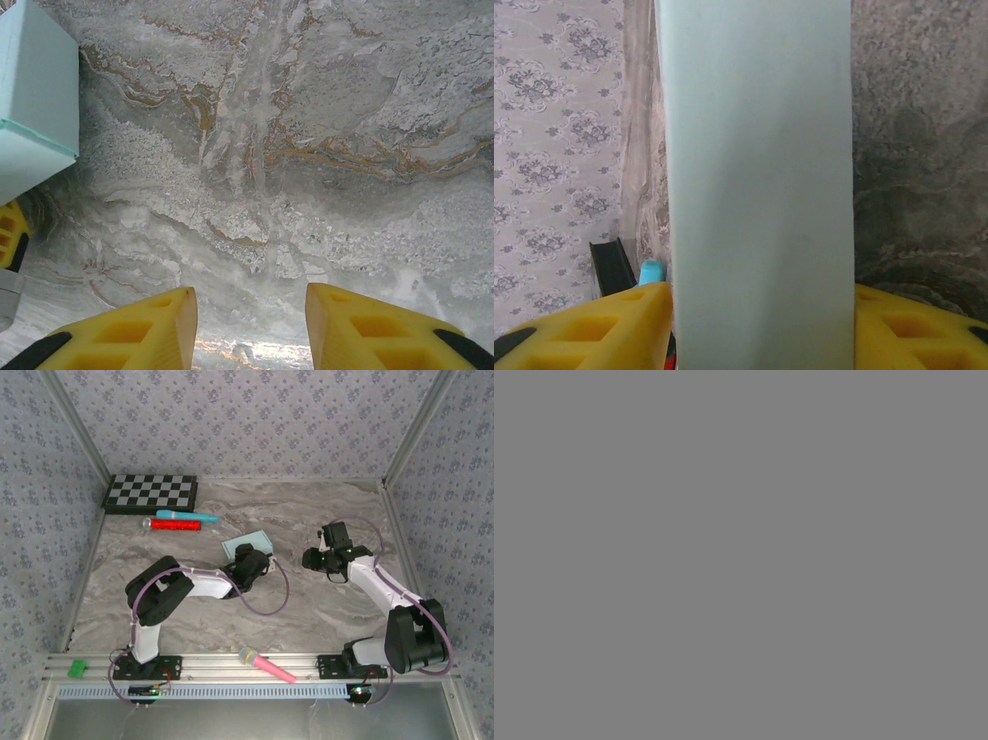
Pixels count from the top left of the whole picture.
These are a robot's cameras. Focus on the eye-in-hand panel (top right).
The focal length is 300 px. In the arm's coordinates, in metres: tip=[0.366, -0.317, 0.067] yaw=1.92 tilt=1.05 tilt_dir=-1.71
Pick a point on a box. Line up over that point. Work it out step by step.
Box: at (756, 186)
Spot straight below the gripper: (843, 274)
Error right in the picture: about 0.025 m (measured in the arm's xy plane; from this camera angle, the point appears left of the landing spot)
Error up in the picture: about 0.036 m
Picture right, in the arm's axes = (cos(yaw), sin(yaw)) = (cos(1.92), sin(1.92)) = (-0.342, 0.940)
Picture up, in the arm's axes = (-sin(yaw), cos(yaw)) = (-0.940, -0.342)
Move = error right * picture right + error up * picture up = 0.025 * (-0.342, 0.940) + 0.036 * (-0.940, -0.342) = (-0.042, 0.011) m
Goal = tip + move = (0.366, -0.317) + (-0.042, 0.011) = (0.324, -0.306) m
Distance to move = sqrt((-0.042)^2 + 0.011^2) = 0.043 m
Already lined up (within 0.02 m)? 0.043 >= 0.02, so no
